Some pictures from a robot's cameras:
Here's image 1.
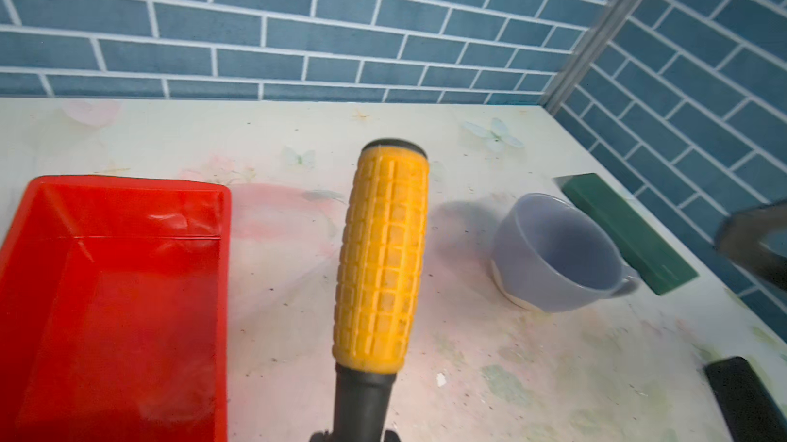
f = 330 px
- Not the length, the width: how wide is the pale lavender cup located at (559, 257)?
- 12.4 cm
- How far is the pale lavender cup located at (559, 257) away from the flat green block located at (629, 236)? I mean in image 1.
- 19.3 cm
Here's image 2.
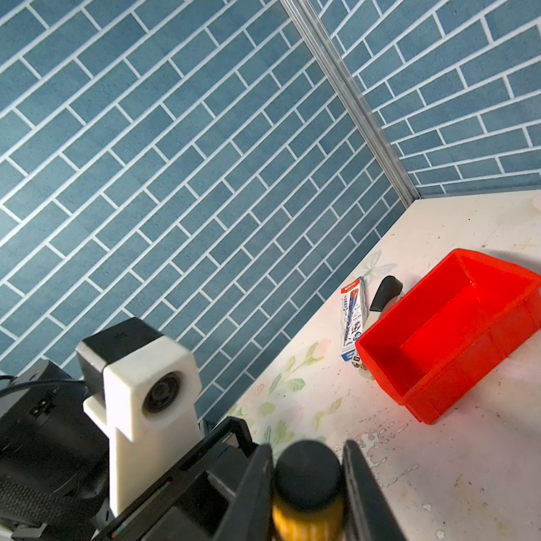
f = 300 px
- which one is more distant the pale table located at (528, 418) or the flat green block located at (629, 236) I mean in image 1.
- The flat green block
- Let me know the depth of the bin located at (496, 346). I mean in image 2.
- 33.1 cm
